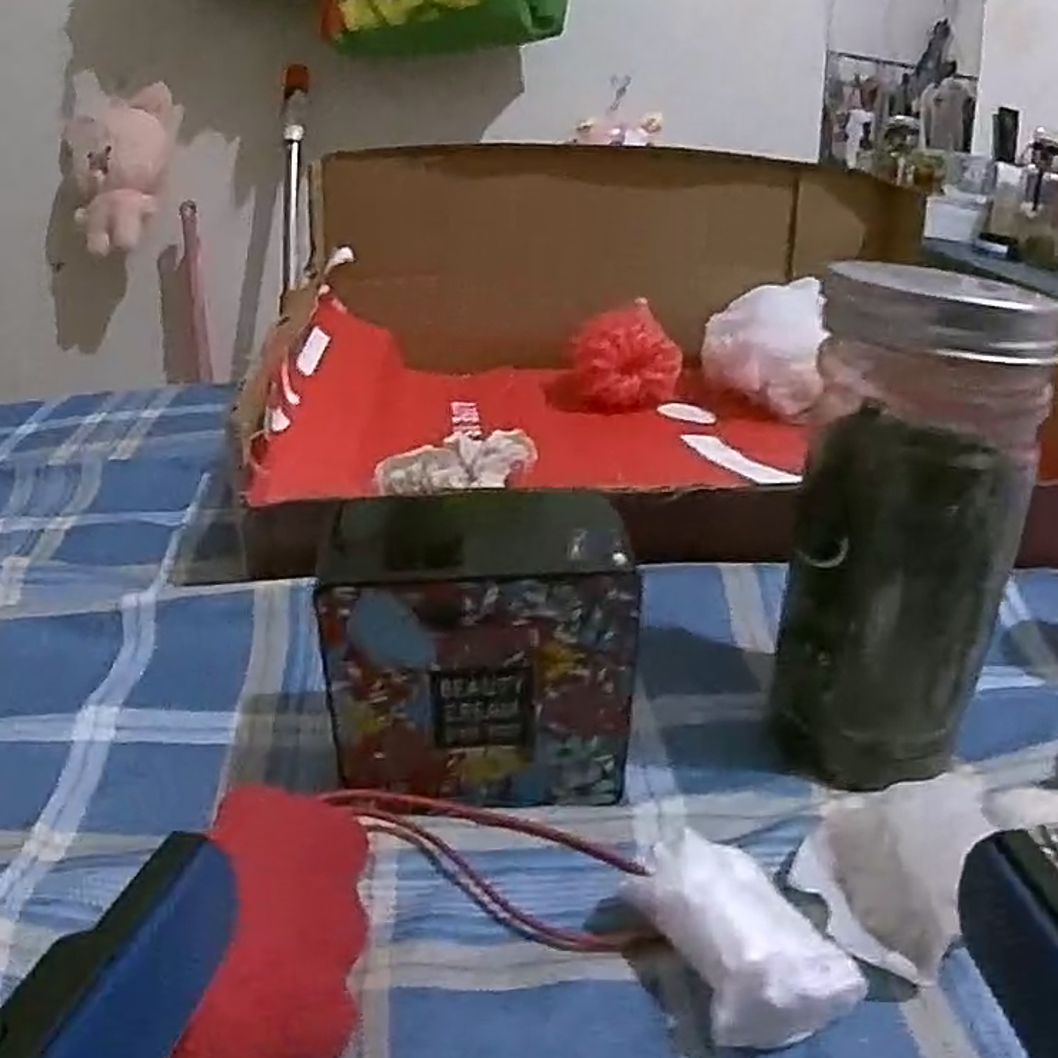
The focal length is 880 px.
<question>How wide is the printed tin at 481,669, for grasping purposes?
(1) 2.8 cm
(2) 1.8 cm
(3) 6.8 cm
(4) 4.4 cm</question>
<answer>3</answer>
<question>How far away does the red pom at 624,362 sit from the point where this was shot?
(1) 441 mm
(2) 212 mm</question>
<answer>1</answer>
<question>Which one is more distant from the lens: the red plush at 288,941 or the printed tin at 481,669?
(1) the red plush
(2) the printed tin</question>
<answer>2</answer>
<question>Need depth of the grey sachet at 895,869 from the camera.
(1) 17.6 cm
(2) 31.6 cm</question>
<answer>1</answer>
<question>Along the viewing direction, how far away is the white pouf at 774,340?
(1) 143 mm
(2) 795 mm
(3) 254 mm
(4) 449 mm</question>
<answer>4</answer>
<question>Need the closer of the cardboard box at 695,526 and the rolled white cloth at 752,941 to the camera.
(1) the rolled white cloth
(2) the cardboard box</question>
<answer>1</answer>
